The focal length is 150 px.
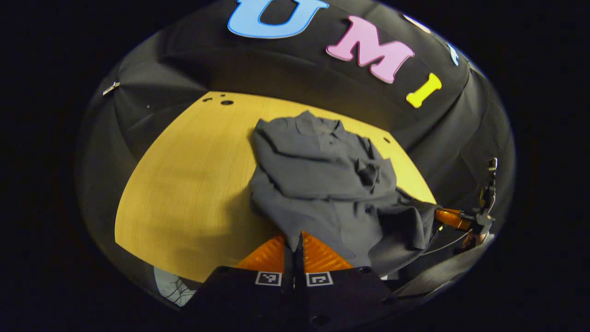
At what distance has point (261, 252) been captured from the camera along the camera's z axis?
9.8 cm

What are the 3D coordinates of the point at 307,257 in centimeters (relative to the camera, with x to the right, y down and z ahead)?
(1.0, 7.4, 9.4)

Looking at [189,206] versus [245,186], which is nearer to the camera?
[189,206]

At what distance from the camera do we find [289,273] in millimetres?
75

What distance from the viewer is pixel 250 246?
209 millimetres

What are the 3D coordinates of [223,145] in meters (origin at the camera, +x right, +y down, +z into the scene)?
(-0.184, -0.076, 0.347)

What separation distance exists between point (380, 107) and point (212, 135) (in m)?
0.78

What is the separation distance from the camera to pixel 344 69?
0.44 meters

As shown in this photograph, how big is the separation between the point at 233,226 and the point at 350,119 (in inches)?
30.32

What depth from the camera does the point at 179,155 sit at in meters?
0.28

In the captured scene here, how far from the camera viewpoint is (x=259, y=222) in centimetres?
24.5

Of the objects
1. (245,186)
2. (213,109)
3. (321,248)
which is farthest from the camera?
(213,109)

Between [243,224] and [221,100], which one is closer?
[243,224]

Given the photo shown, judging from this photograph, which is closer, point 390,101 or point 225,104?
point 225,104

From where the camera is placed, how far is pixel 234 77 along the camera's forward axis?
46.9cm

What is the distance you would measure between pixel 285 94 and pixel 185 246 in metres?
0.70

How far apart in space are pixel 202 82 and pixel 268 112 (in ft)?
1.24

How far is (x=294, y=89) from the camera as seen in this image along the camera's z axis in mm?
558

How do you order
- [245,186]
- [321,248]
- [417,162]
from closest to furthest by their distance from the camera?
[321,248], [245,186], [417,162]

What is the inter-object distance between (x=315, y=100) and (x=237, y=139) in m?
0.45

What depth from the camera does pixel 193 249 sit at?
0.17 m

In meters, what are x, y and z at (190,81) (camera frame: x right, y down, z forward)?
(-0.455, -0.444, 0.409)

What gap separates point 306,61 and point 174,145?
55.7 centimetres
